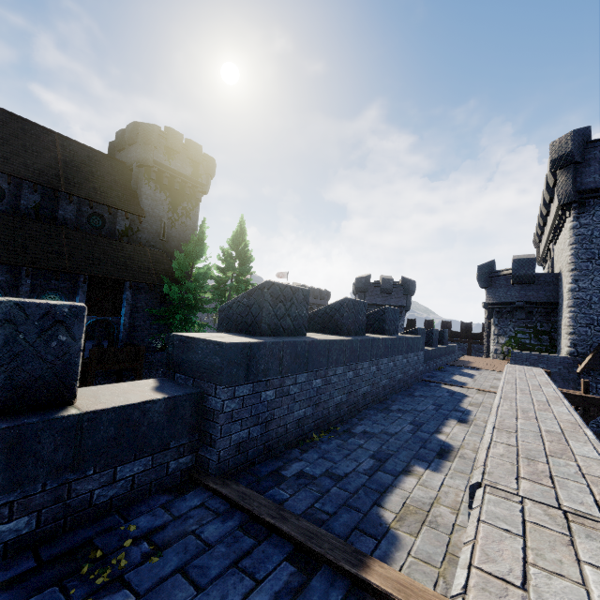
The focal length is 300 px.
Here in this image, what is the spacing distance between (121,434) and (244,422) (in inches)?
56.8

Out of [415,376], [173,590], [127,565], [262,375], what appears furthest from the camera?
[415,376]

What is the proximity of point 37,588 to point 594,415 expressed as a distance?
12.4 metres

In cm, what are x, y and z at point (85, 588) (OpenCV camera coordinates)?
(-154, 208, 216)

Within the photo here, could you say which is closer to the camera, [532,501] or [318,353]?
[532,501]

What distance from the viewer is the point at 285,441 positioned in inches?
185

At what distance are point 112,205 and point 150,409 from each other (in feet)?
88.4

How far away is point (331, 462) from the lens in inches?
172

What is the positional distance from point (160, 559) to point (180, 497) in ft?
2.80

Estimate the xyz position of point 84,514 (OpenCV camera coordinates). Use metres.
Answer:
(-1.99, 1.99, 2.78)

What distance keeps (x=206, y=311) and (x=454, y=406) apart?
20676mm

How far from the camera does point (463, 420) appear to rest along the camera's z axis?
6941 millimetres

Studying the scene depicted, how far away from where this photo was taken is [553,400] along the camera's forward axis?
486 centimetres

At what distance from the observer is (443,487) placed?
156 inches

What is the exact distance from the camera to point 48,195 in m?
21.6

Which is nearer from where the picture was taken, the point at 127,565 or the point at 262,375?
the point at 127,565

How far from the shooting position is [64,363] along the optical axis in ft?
9.33

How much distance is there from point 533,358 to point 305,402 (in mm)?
18563

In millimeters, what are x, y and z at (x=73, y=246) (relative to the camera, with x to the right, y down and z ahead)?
(-15848, -3773, 21000)

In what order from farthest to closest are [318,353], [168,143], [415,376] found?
[168,143]
[415,376]
[318,353]

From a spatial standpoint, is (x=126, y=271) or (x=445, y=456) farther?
(x=126, y=271)

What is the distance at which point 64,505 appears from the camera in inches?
104

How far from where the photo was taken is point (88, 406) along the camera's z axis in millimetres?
2904
